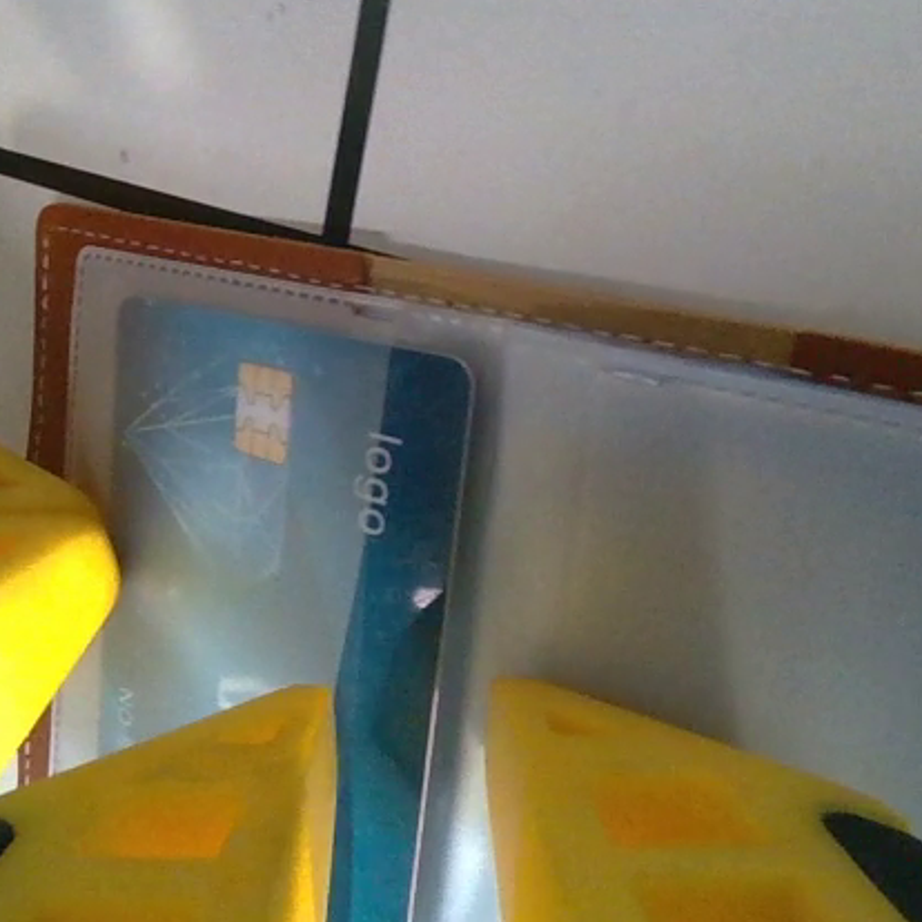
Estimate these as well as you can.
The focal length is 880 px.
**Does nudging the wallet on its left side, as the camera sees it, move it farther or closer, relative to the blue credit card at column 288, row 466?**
farther

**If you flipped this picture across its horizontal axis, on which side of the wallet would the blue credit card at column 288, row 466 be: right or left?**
left

